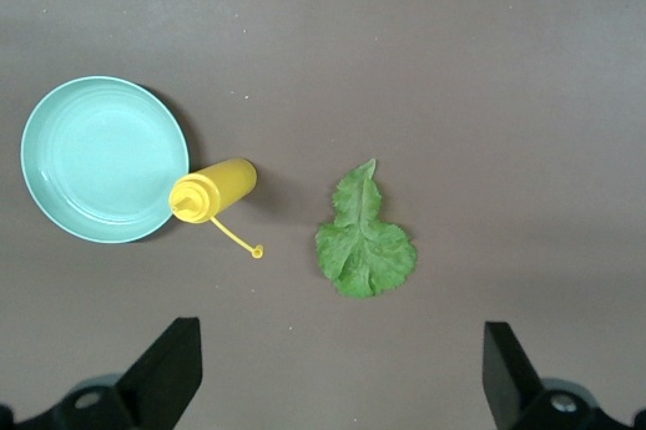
(1) how far is the lettuce leaf near [366, 253] away from the gripper tips
(Unit: centimeters) Answer in a sentence.
Solution: The lettuce leaf near [366, 253] lies roughly 43.0 cm from the fingertips.
(2) How much does the wrist need to advance for the fingertips to be even with the yellow squeeze bottle near [205, 192] in centimeters? Answer in a sentence.
Solution: The axial distance from the jaws to the yellow squeeze bottle near [205, 192] is 27.9 cm.
(3) Based on this wrist cam shot, is the yellow squeeze bottle near [205, 192] left of where the TCP is now?
Solution: Yes.
